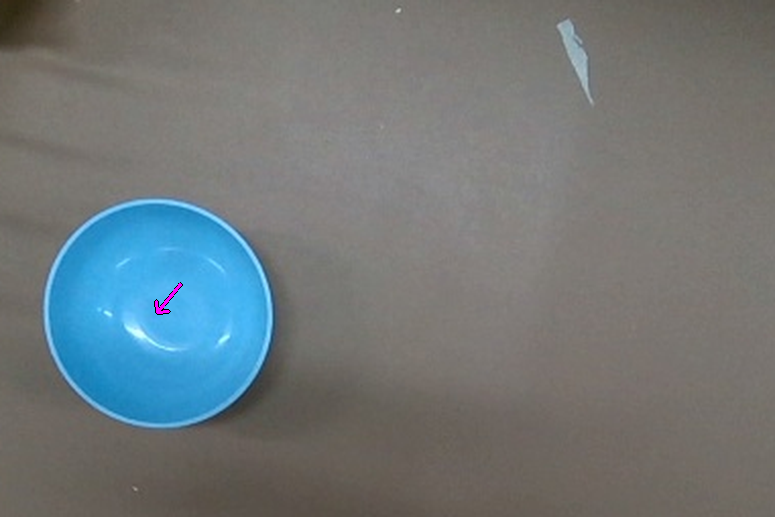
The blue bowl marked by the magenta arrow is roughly 13.7 cm across.
